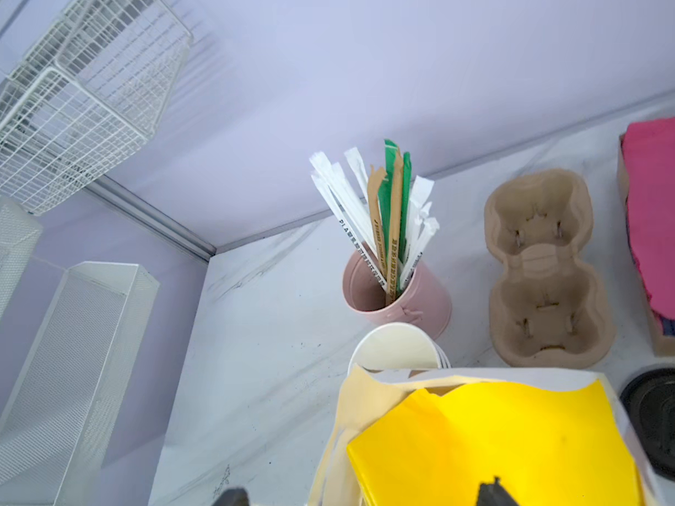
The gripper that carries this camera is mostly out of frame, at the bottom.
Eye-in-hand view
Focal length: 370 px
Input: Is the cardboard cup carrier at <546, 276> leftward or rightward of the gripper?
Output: The cardboard cup carrier at <546, 276>? right.
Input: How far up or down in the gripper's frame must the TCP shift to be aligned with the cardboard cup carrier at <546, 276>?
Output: Shift 68 mm down.
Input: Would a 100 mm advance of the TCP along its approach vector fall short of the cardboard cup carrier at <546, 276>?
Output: Yes.
